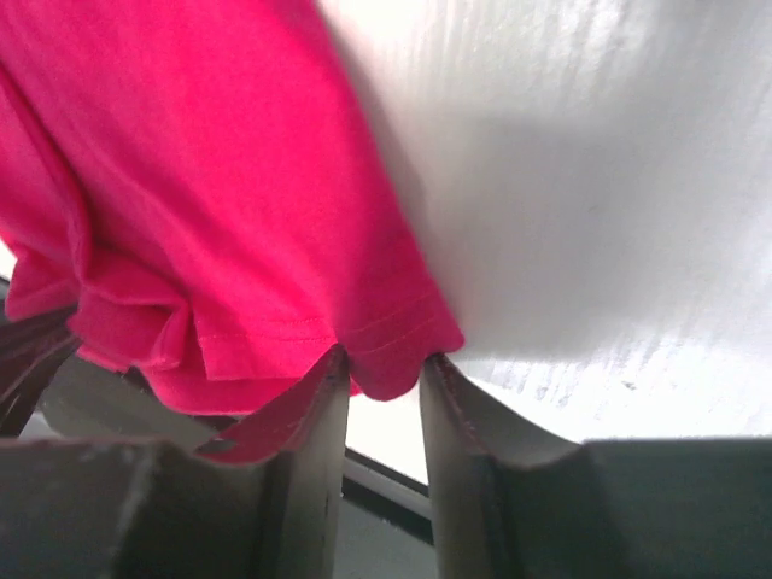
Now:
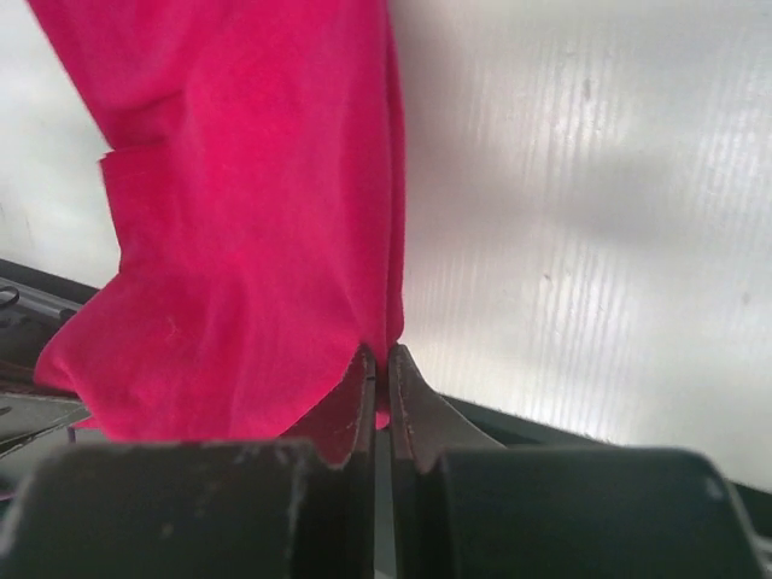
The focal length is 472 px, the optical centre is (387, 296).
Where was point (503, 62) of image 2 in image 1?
out of view
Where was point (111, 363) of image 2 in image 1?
out of view
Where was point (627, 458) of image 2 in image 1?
on the gripper
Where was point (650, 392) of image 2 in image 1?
out of view
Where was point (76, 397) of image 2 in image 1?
out of view
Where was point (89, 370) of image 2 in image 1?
out of view
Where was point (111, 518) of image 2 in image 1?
on the gripper
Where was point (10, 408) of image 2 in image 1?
out of view
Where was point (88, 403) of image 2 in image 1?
out of view
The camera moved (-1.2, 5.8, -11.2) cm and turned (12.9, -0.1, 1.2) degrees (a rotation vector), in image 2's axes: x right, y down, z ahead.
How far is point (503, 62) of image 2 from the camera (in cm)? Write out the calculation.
Match in image 1: out of view, so can't triangulate
Depth ≈ 20.2 cm
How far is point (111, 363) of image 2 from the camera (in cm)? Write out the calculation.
Match in image 1: out of view, so can't triangulate
Depth ≈ 24.2 cm
